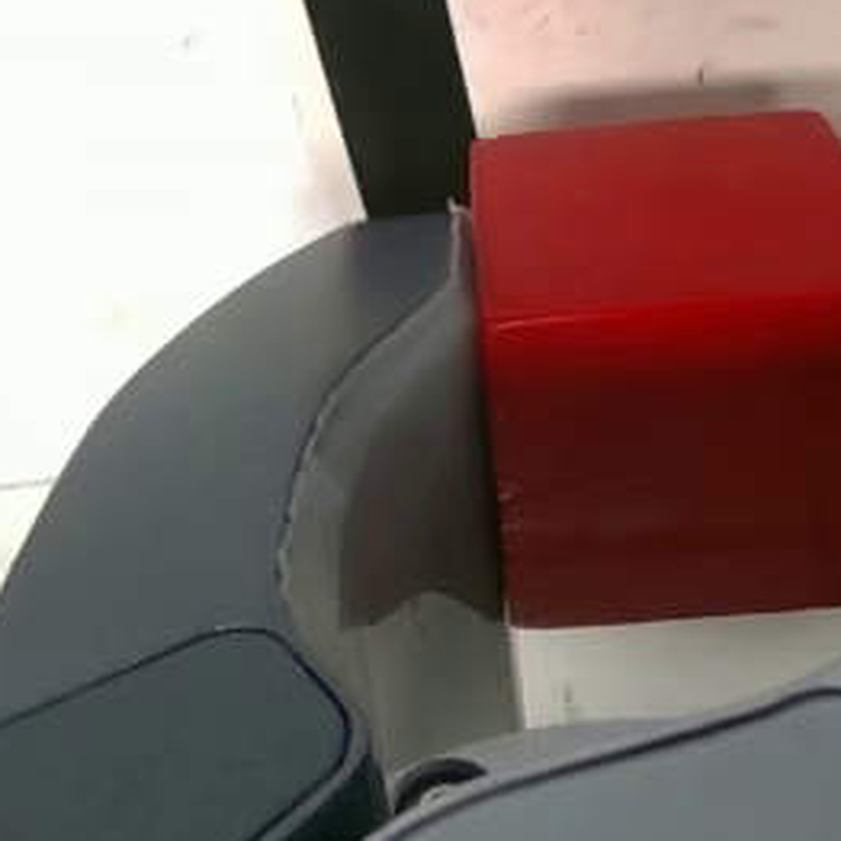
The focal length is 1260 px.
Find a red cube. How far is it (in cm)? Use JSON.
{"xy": [730, 406], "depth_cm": 11.4}
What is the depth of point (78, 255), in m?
0.184
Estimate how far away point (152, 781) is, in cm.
6.8
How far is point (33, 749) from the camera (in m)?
0.070
